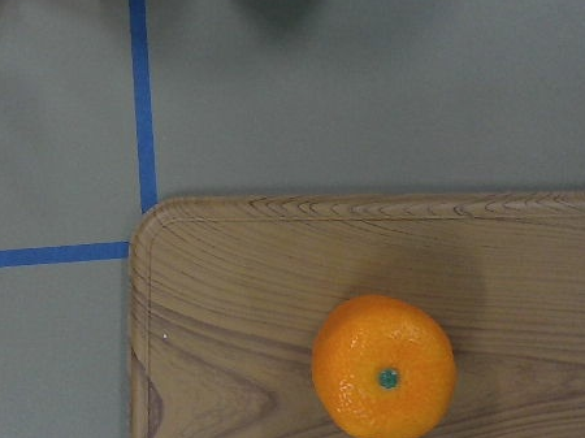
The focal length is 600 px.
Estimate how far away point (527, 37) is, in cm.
35.6
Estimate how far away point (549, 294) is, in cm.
32.9
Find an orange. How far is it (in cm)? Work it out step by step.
Pixel: (382, 355)
Opposite edges: (312, 369), (455, 369)
Size in pixels = 455 - 312 = 143 px
True size ≈ 6.8 cm
Depth = focal length × true size / size in pixels = 600 × 6.8 / 143 = 28.5 cm
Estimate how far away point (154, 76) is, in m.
0.365
